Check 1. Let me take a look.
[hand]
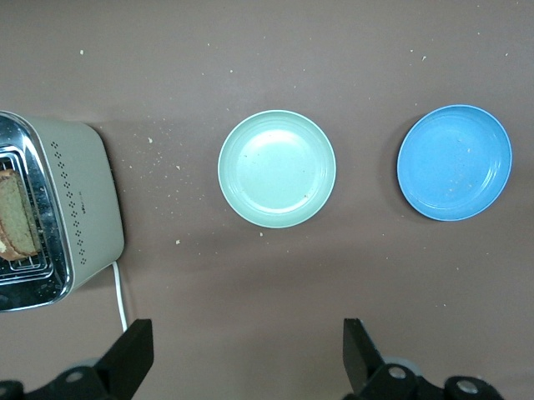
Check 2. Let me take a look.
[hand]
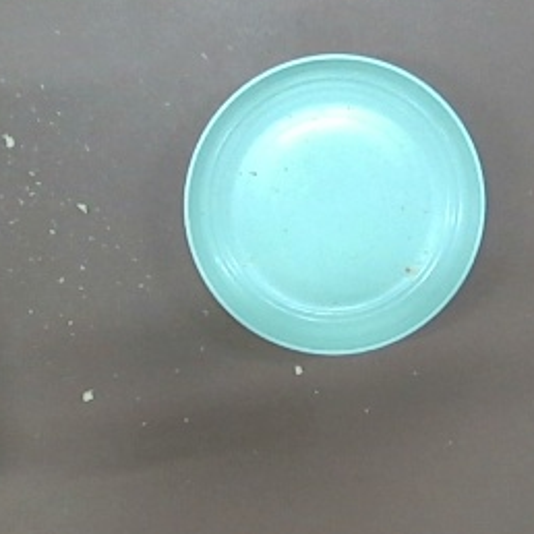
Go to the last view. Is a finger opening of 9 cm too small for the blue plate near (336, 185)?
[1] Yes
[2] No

1

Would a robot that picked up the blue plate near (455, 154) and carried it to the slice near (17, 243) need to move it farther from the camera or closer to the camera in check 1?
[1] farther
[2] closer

2

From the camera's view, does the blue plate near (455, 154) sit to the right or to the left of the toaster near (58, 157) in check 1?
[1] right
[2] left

1

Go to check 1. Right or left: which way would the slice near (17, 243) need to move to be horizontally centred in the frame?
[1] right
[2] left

1

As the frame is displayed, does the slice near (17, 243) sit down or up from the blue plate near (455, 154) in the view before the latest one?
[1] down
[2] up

1

